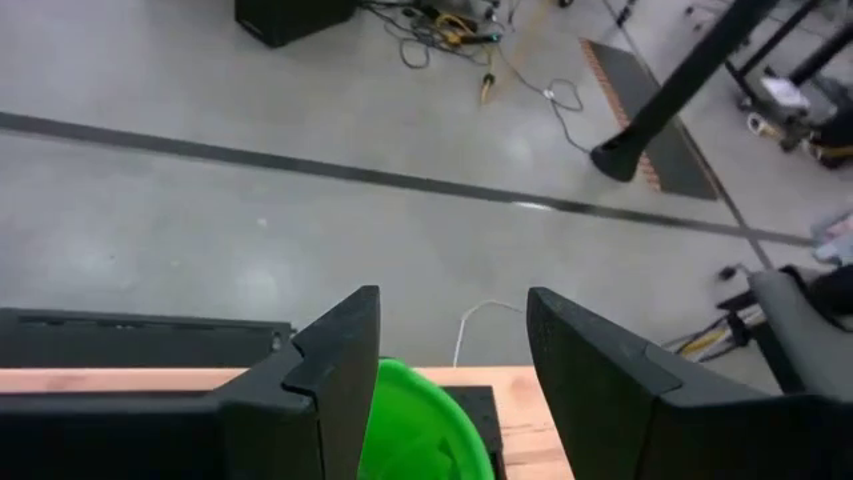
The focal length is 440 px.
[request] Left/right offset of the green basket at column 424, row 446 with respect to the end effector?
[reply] Left 11 millimetres
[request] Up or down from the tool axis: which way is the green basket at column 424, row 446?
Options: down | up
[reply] down
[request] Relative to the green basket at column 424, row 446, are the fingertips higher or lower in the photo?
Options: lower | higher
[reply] higher
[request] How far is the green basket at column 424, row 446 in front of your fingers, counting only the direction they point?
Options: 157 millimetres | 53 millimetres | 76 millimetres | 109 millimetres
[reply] 157 millimetres
